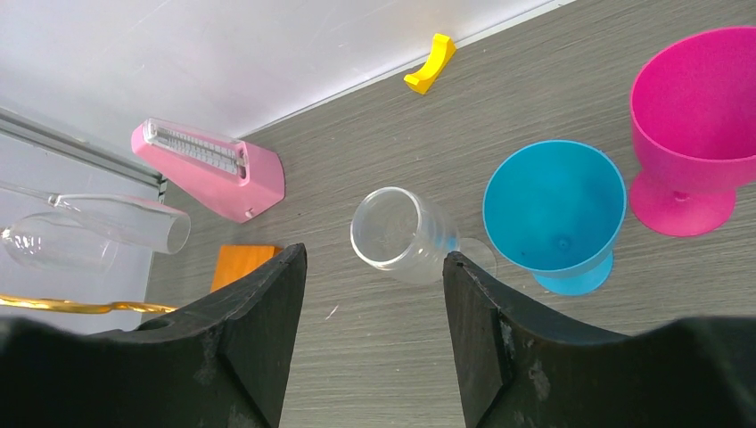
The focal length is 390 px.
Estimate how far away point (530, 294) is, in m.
0.380
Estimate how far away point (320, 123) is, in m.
0.607
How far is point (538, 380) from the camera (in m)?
0.061
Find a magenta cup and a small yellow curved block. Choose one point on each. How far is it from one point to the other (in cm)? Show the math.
Magenta cup: at (694, 86), depth ≈ 24.9 cm
Small yellow curved block: at (421, 79), depth ≈ 50.4 cm
Gap across the image ≈ 17.8 cm
Depth gap = 50.4 − 24.9 = 25.5 cm
Straight-line distance = √(gap across the image² + depth gap²) = √(17.8² + 25.5²) = 31.1 cm
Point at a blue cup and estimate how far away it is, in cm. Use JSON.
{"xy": [554, 200], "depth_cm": 30.2}
